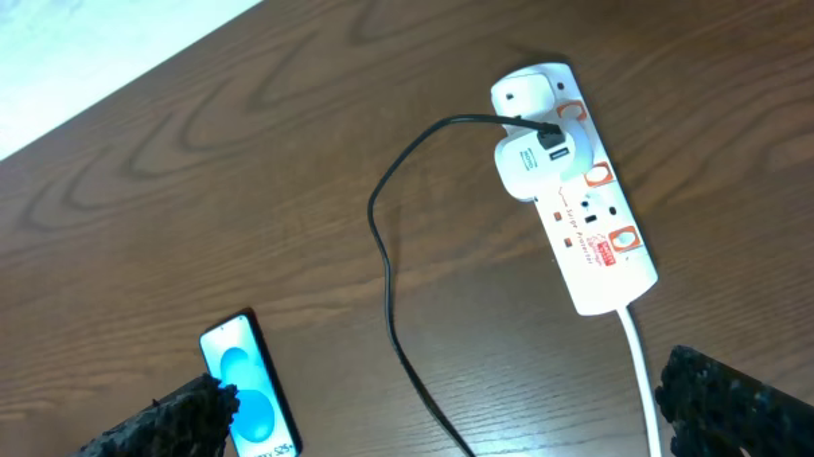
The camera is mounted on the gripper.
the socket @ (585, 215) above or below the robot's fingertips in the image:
above
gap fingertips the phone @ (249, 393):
0.425 metres
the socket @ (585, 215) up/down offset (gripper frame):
down: 0.053 metres
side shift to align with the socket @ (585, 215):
right: 0.123 metres
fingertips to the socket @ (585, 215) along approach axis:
0.248 metres
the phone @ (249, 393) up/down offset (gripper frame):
down: 0.265 metres
